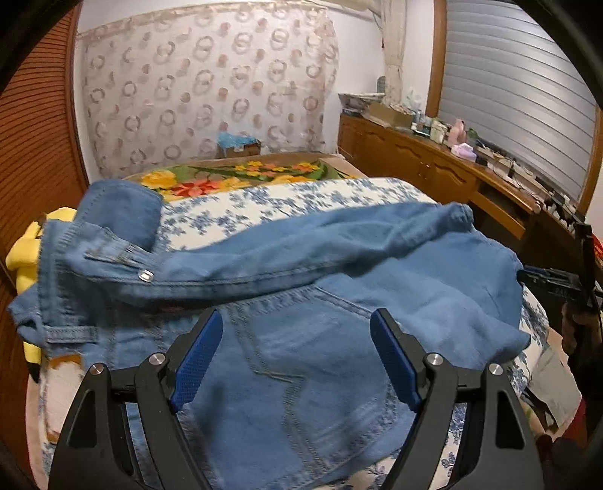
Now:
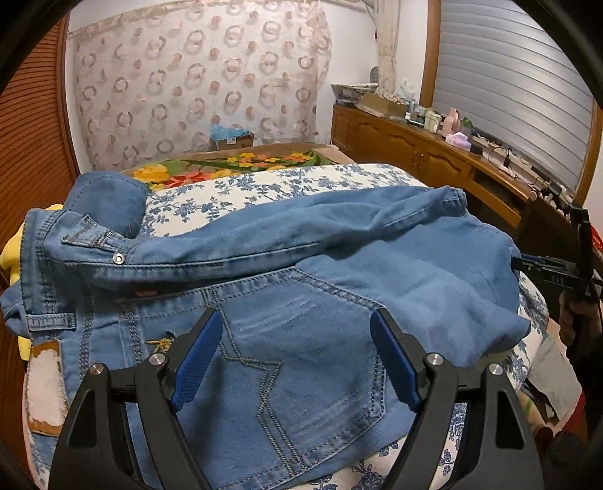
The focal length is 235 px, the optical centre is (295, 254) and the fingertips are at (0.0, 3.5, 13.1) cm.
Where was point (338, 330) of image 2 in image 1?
[357, 346]
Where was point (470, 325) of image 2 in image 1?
[475, 339]
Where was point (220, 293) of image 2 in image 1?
[246, 310]
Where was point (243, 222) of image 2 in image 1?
[265, 241]
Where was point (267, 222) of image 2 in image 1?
[289, 242]
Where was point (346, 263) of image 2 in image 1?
[361, 281]
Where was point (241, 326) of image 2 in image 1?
[267, 342]
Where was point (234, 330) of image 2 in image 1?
[261, 345]
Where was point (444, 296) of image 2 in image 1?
[452, 312]
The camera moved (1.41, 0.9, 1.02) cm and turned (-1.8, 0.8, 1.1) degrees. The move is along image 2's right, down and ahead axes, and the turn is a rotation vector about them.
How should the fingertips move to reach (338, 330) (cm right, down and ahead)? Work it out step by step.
Match in image 1: (357, 346)
Lens distortion: too large to triangulate
Estimated depth ~ 13.7 cm
Right of the camera ~ 2.6 cm
Down from the camera ~ 4.6 cm
Offset = (right, down, depth) - fingertips = (2.6, 4.6, 13.7) - (0.0, 3.5, 13.1) = (2.6, 1.1, 0.6) cm
If I closed now, would that point be between the fingertips? maybe
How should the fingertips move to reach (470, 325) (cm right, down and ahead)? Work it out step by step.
Match in image 1: (475, 339)
Lens distortion: too large to triangulate
Estimated depth ~ 13.7 cm
Right of the camera ~ 13.4 cm
Down from the camera ~ 5.4 cm
Offset = (right, down, depth) - fingertips = (13.4, 5.4, 13.7) - (0.0, 3.5, 13.1) = (13.4, 1.9, 0.6) cm
If I closed now, would that point be between the fingertips? no
